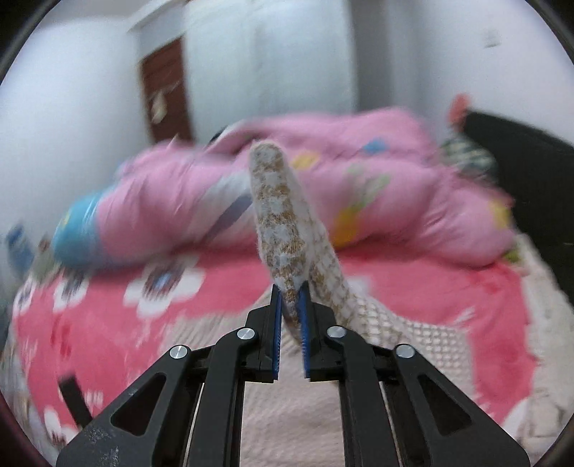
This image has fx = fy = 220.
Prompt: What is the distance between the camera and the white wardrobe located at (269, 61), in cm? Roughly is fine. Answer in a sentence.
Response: The white wardrobe located at (269, 61) lies at roughly 146cm from the camera.

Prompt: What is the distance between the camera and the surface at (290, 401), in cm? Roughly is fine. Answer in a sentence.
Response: The surface at (290, 401) lies at roughly 26cm from the camera.

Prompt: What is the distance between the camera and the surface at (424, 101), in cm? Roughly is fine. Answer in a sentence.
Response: The surface at (424, 101) lies at roughly 149cm from the camera.

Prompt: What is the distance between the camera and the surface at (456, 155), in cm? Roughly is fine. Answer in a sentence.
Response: The surface at (456, 155) lies at roughly 79cm from the camera.

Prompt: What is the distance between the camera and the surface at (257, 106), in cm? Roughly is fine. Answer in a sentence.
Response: The surface at (257, 106) lies at roughly 174cm from the camera.

